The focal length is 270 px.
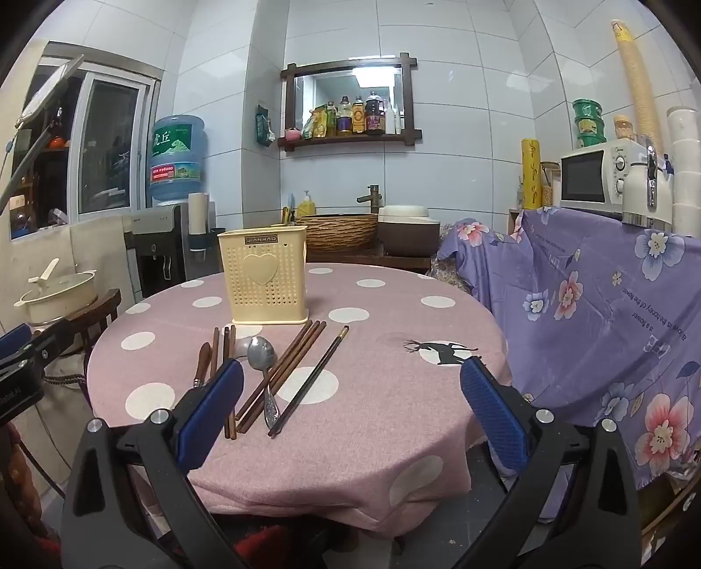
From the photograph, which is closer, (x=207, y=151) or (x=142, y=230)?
(x=142, y=230)

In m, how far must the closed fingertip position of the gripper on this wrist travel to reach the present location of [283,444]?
0.14

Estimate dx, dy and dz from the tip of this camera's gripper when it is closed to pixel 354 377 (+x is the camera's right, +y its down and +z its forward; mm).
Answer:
(2, 73, 167)

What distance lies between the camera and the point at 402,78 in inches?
44.43

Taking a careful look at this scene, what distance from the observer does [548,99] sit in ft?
2.81

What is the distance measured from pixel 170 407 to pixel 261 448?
0.400 ft

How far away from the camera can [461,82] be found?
109.4 centimetres

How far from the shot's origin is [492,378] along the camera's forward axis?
0.09 metres

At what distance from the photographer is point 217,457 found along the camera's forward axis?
6.71 inches

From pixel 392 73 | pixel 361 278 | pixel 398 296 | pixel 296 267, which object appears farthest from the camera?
pixel 392 73

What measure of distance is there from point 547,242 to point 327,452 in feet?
3.51

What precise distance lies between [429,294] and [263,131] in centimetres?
109.6

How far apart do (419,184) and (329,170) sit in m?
0.49

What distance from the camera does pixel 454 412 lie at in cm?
22.9

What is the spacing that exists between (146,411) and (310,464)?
19.1 centimetres

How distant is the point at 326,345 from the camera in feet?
1.22

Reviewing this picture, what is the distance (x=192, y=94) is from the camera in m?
0.97

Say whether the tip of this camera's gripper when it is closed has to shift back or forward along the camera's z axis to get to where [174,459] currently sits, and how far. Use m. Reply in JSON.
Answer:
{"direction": "back", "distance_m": 0.084}

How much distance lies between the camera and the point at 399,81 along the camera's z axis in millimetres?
1170

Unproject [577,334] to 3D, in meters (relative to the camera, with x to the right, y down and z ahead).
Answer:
(0.629, 0.144, 0.543)

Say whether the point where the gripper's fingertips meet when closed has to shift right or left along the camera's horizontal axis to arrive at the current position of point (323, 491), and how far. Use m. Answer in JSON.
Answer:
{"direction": "left", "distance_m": 0.022}

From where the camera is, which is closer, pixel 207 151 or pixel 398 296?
pixel 398 296

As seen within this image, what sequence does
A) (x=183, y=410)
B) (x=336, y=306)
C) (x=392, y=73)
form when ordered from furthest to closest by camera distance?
(x=392, y=73) → (x=336, y=306) → (x=183, y=410)

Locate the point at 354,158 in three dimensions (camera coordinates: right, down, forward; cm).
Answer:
(1.8, -66.5, 133.9)

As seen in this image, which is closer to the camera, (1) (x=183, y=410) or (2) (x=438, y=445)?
(1) (x=183, y=410)

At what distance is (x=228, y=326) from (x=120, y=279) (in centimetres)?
95.1

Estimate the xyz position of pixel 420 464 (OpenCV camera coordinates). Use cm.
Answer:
(5.8, 15.3, 18.4)
